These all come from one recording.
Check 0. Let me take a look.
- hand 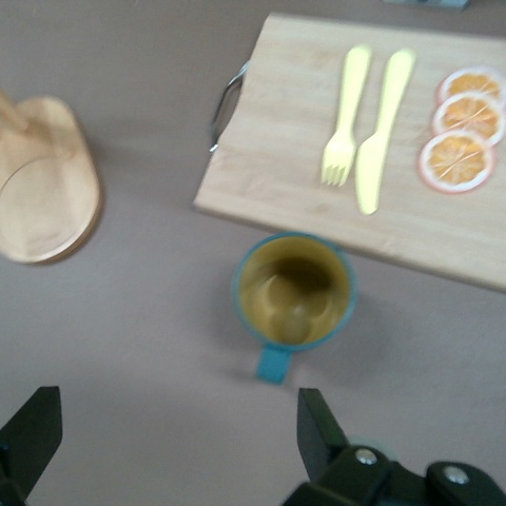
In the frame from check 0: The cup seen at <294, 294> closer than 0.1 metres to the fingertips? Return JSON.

{"answer": false}

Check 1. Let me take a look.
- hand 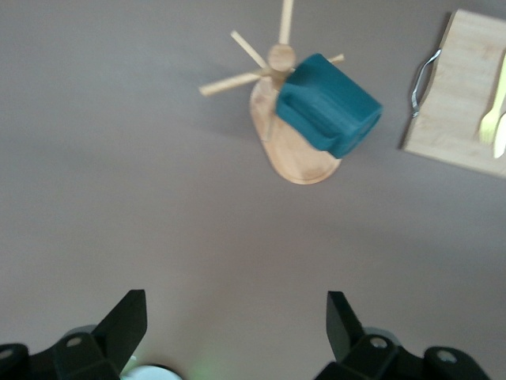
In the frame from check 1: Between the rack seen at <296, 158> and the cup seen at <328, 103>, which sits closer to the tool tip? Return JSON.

{"answer": "cup"}

